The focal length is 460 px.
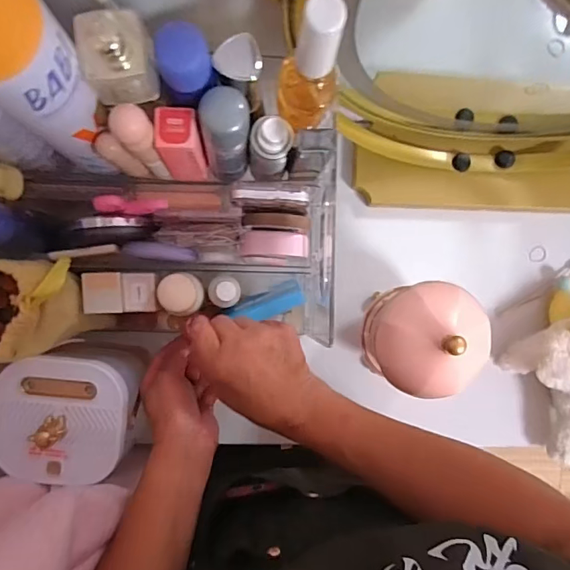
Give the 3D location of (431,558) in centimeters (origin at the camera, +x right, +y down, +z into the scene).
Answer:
(7.6, 14.4, 22.5)

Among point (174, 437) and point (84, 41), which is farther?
point (174, 437)

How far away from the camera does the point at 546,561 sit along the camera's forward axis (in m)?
0.22

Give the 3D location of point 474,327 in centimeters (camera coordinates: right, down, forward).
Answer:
(17.9, 4.4, 44.1)

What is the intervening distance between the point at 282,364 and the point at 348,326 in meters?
0.22

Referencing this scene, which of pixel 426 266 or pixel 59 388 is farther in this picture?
pixel 426 266

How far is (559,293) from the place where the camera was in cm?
58.3

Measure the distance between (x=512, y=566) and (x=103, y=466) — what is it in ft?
1.12

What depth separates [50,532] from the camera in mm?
266

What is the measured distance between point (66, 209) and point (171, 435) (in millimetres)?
260

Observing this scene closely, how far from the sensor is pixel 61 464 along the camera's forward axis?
403 mm

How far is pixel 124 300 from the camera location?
43.9 cm

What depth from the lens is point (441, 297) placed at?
43.7 centimetres

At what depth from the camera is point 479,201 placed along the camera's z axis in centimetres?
59.0

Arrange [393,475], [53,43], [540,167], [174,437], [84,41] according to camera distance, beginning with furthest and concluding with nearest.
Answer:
[540,167]
[174,437]
[393,475]
[84,41]
[53,43]

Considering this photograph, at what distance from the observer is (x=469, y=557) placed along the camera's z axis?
223 mm

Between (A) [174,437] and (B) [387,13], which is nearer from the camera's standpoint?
(A) [174,437]

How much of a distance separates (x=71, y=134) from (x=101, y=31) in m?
0.07

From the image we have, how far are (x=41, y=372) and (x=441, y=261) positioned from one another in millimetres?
467

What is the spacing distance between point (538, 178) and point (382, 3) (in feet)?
0.91

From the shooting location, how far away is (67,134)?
0.33 meters

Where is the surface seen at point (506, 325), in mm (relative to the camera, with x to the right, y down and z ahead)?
(279, 56, 590)

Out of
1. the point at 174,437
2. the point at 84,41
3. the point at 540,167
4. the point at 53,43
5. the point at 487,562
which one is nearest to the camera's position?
the point at 487,562
